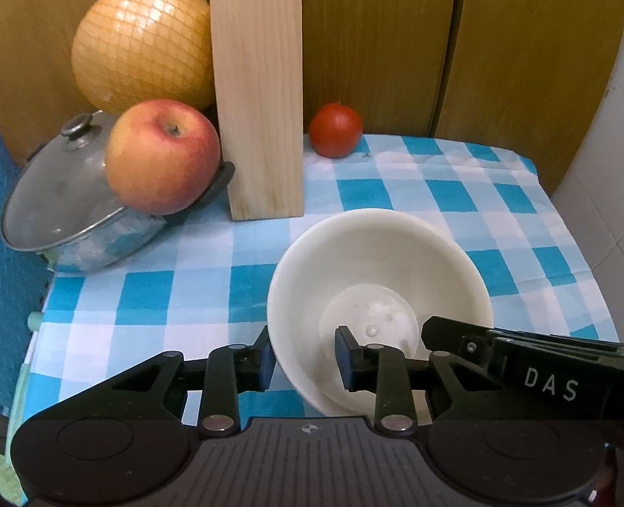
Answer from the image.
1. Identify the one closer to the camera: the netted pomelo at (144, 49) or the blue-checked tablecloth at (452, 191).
the netted pomelo
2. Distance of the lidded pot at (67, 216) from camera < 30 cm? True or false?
true
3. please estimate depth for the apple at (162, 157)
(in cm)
~15.4 cm
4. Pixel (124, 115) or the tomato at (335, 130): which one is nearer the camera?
pixel (124, 115)
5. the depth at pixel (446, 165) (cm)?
~36.9 cm
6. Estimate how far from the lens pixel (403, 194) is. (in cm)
~32.9 cm
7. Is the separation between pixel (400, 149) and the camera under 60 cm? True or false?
true
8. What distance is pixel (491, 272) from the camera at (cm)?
~26.7 cm
